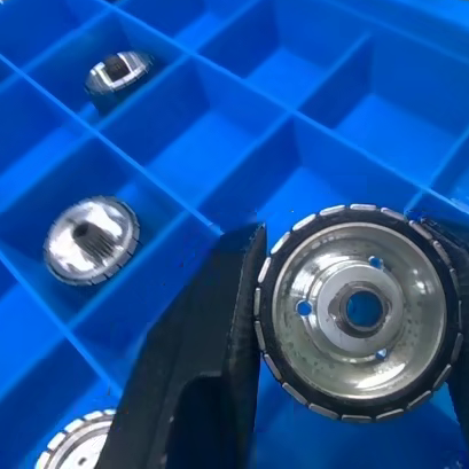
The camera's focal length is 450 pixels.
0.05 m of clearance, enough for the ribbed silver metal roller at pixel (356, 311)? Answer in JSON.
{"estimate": true}
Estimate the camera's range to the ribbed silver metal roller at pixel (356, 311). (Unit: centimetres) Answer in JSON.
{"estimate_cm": 8.1}
